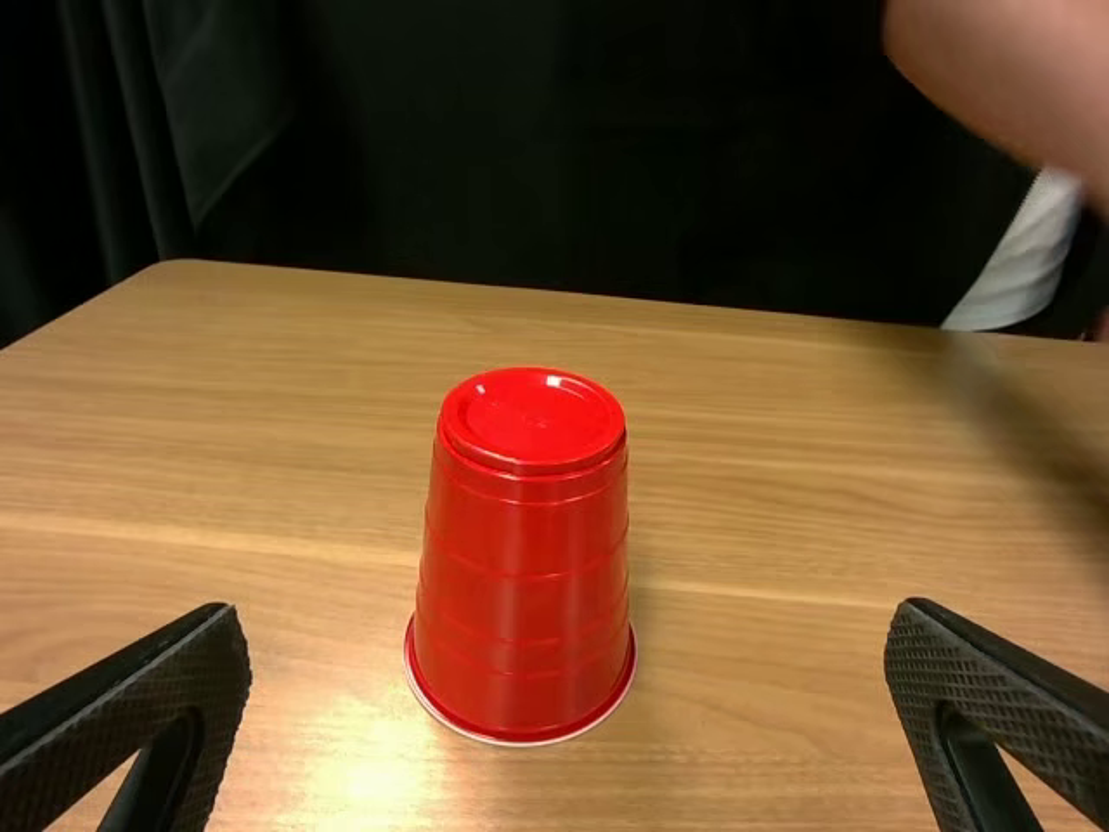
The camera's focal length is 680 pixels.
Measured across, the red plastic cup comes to 6.9 centimetres.
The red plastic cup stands 11.4 centimetres high.
